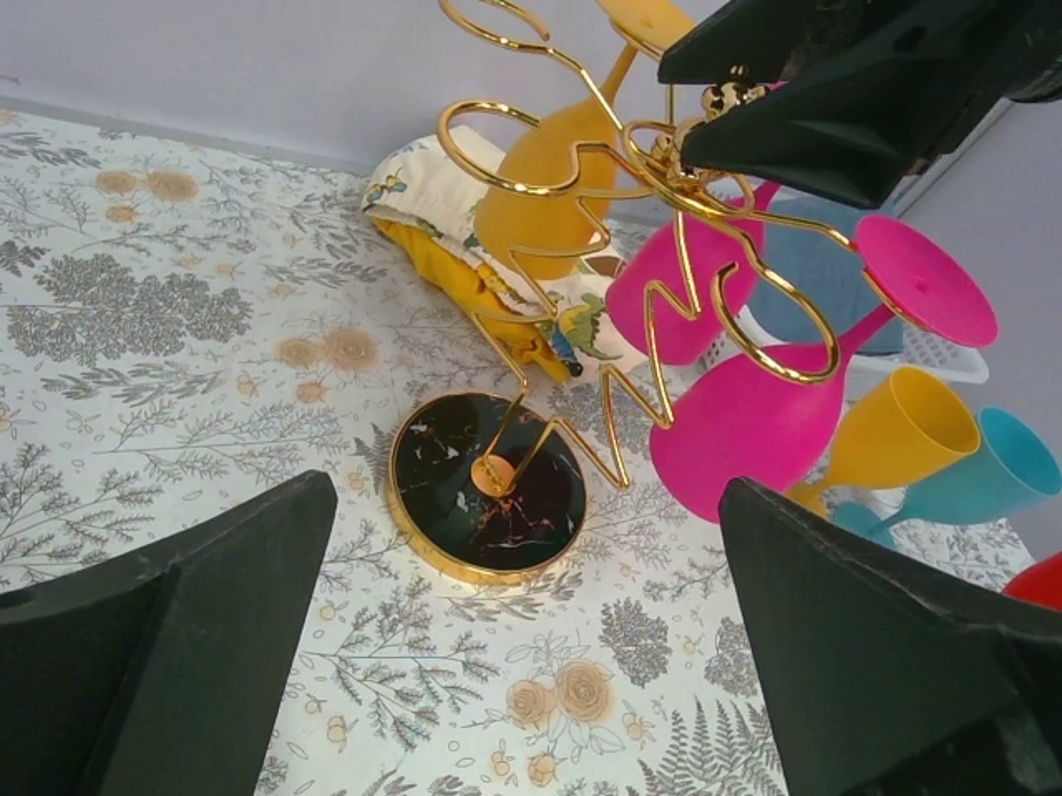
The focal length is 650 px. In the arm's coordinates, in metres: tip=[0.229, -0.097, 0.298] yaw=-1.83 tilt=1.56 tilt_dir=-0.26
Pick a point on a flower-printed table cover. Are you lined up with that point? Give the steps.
Flower-printed table cover: pixel (219, 335)
Going straight down, the gripper lands at: (335, 742)
Gap right in the image ≈ -0.137 m
Gap up in the image ≈ 0.267 m
Image right, in the arm's axes = (cos(yaw), sin(yaw)) = (cos(-1.83), sin(-1.83)) = (-0.256, -0.967)
Image up, in the arm's axes = (-sin(yaw), cos(yaw)) = (0.967, -0.256)
Move = gap right * image right + gap up * image up = -0.137 * (-0.256, -0.967) + 0.267 * (0.967, -0.256) = (0.293, 0.064) m
Target = tip + move = (0.229, -0.097) + (0.293, 0.064) = (0.522, -0.033) m
Distance to move = sqrt(0.293^2 + 0.064^2) = 0.300 m
Lined up (within 0.02 m)? 0.300 >= 0.02, so no
